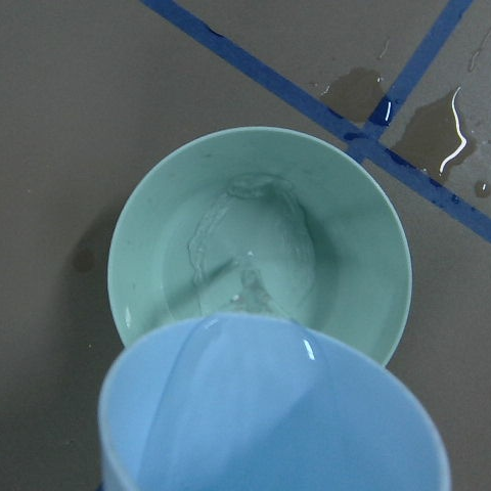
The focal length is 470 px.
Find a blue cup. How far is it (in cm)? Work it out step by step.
Pixel: (273, 388)
Opposite edges: (99, 402), (417, 402)
Apparent span = 417 - 99 = 318 px
True span ≈ 9.5 cm
Distance = focal length × true span / apparent span = 470 × 9.5 / 318 = 14.0 cm
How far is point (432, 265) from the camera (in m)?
0.229
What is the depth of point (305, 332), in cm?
15.6
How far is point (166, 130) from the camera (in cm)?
24.0
